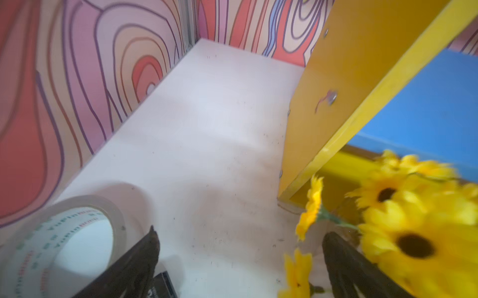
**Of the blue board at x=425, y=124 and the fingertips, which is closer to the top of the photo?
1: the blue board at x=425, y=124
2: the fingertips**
1: the blue board at x=425, y=124

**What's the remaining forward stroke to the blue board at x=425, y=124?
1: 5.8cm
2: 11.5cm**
1: 5.8cm

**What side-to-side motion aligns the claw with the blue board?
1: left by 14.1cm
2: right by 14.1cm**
2: right by 14.1cm

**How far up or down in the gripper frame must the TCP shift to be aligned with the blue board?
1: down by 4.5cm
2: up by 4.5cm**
2: up by 4.5cm

